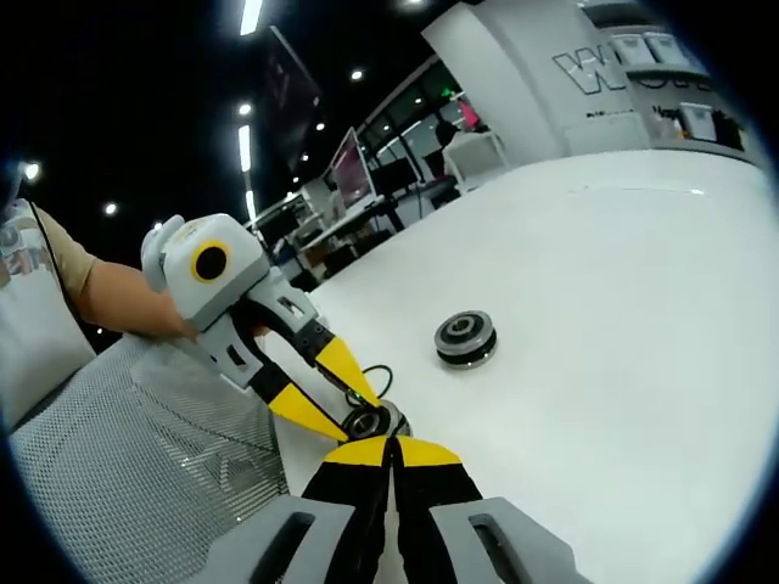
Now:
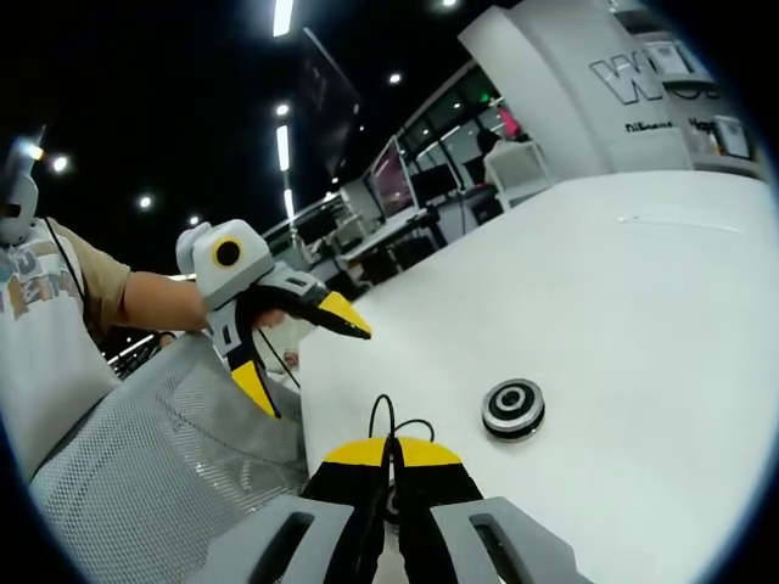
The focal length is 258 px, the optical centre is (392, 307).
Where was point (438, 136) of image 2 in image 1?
[399, 132]
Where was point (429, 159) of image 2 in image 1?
[389, 154]
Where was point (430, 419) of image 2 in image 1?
[389, 363]
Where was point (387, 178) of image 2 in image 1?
[346, 169]
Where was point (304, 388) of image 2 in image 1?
hidden
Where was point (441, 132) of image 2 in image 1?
[401, 127]
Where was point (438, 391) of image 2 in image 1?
[395, 340]
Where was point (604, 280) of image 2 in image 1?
[550, 236]
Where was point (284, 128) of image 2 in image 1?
[246, 128]
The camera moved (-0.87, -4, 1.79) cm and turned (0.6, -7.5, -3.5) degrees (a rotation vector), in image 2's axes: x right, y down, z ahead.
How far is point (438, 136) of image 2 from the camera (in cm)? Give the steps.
Match in image 1: (399, 132)
Lens distortion: too large to triangulate
Depth by eye ≈ 322.0 cm
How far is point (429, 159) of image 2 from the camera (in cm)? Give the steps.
Match in image 1: (389, 154)
Lens distortion: too large to triangulate
Depth by eye ≈ 362.0 cm
